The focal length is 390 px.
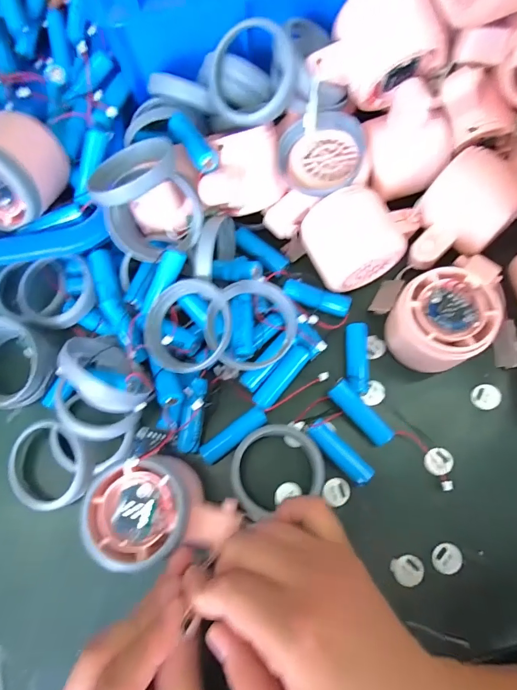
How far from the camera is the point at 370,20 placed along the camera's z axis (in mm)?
244

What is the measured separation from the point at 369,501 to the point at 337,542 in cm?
7.6

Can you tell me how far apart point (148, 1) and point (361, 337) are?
0.252 meters

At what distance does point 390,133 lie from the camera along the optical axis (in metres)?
0.264

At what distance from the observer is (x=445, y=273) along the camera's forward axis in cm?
24.3

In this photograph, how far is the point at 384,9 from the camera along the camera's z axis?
24.1 centimetres

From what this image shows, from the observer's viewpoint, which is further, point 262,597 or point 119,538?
point 119,538

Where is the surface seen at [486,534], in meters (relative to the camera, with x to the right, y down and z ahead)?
(0.142, 0.118, 0.244)

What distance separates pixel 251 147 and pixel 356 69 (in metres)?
0.081

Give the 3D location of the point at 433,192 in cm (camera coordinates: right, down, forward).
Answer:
(11.8, -10.3, 26.5)

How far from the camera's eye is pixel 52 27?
1.116ft

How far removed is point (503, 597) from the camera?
0.235 metres

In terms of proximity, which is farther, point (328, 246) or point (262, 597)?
point (328, 246)

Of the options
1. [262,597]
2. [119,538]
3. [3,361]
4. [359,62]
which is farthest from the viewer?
[3,361]

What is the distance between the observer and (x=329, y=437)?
26.2cm

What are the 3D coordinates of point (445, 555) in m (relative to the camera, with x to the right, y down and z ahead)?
(0.116, 0.130, 0.243)

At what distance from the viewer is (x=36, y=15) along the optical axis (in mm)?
341

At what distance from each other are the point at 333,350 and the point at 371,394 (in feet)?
0.133

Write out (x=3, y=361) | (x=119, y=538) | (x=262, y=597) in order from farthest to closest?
1. (x=3, y=361)
2. (x=119, y=538)
3. (x=262, y=597)

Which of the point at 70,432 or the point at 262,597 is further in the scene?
the point at 70,432

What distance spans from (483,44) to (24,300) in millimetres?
354

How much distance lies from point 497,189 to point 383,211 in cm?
6.8

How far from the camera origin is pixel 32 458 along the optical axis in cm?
27.6
